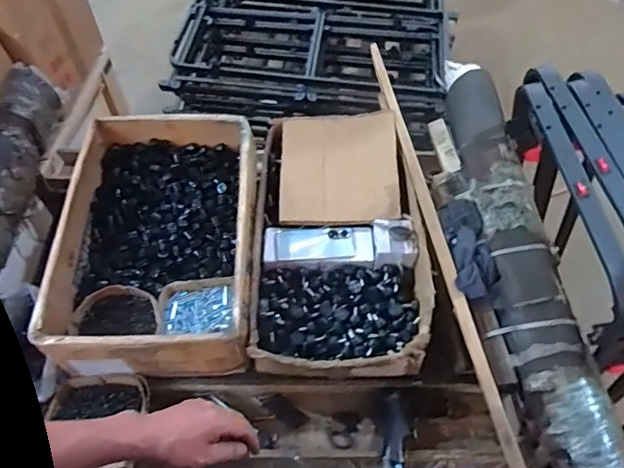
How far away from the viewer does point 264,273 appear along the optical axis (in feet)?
3.305

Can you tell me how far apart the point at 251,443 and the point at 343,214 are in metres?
0.511

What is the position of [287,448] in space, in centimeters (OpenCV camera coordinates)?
(-4.4, 39.0, 89.7)

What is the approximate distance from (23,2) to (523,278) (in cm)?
121.2

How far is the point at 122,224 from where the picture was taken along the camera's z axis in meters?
1.061

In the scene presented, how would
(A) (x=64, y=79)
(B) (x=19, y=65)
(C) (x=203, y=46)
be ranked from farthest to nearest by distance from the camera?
(C) (x=203, y=46) → (A) (x=64, y=79) → (B) (x=19, y=65)

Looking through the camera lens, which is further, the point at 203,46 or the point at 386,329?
the point at 203,46

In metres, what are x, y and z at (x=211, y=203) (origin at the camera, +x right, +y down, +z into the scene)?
(-0.214, -0.067, 1.058)

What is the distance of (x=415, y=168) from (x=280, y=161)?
0.297 m

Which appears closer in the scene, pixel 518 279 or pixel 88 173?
pixel 518 279

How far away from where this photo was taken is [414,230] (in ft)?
3.230

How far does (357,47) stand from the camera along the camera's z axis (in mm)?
2173

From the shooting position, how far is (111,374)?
2.965ft

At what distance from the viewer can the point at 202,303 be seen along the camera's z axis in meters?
0.961

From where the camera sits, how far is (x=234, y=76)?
1871 mm

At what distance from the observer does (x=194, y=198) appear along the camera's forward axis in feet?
3.530

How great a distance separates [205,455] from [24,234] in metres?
0.893

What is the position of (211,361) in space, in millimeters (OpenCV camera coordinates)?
(-183, 230, 895)

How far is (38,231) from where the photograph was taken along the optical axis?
1.279 m

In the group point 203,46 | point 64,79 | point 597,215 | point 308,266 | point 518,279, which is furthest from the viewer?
point 203,46

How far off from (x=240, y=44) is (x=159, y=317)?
1.597 m

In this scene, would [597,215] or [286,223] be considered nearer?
[597,215]

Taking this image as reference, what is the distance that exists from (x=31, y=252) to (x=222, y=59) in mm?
1287
